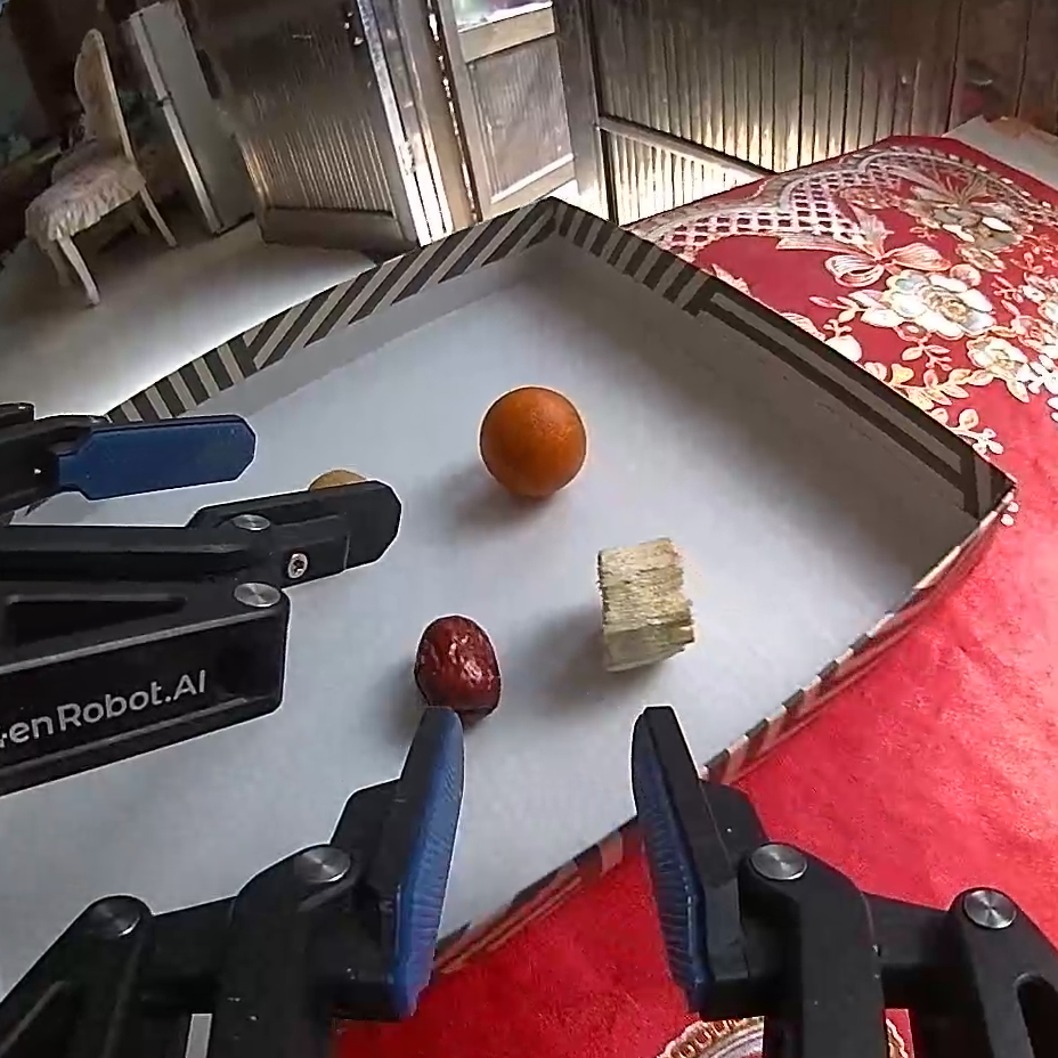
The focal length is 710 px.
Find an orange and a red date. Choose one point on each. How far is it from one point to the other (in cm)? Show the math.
Orange: at (531, 436), depth ≈ 20.2 cm
Red date: at (456, 661), depth ≈ 17.0 cm
Gap across the image ≈ 6.3 cm
Depth gap = 20.2 - 17.0 = 3.2 cm
Distance = √(gap across the image² + depth gap²) = √(6.3² + 3.2²) = 7.1 cm
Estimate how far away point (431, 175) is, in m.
1.775
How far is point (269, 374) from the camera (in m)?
0.264
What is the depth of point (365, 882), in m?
0.075
